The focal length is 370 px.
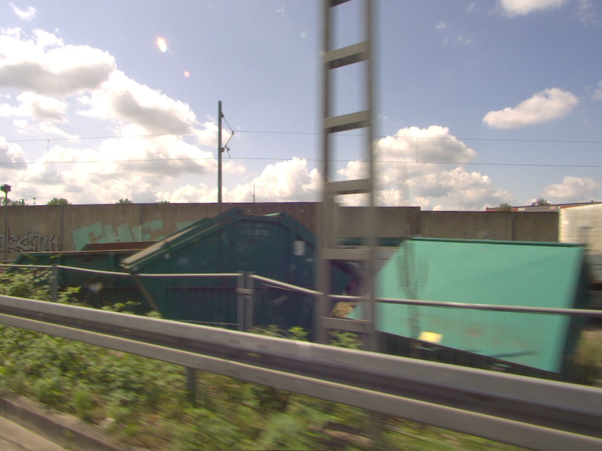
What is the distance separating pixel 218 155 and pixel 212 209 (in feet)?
26.9

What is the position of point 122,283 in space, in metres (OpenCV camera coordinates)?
(-3.18, 0.99, 6.40)

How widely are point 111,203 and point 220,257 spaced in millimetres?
22565

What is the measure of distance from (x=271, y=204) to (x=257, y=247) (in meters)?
18.3

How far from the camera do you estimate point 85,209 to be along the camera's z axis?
2453 cm

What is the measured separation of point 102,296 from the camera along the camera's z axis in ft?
21.3

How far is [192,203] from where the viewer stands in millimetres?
23747

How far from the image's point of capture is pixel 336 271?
2231mm

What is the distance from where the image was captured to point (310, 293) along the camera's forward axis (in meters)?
5.62

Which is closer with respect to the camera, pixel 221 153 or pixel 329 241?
pixel 329 241

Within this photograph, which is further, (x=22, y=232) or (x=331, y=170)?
(x=22, y=232)

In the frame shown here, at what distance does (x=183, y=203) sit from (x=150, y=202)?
86.7 inches

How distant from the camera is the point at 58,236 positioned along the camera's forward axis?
2474 cm

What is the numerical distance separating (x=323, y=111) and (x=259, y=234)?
3.18 metres

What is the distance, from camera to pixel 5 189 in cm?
2214

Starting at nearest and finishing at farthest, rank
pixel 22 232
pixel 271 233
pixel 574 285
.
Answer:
pixel 574 285
pixel 271 233
pixel 22 232

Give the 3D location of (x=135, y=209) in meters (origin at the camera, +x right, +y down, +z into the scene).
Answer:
(-11.00, -1.06, 24.00)

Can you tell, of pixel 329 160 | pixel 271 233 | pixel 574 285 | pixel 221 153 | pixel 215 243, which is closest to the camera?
pixel 329 160

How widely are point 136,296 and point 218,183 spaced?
1002 centimetres

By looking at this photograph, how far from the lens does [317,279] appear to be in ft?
18.7

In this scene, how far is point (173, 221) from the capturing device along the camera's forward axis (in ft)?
77.9

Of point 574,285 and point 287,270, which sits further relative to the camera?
point 287,270

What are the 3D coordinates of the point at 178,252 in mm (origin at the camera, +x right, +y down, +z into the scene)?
(-1594, 338, 4734)
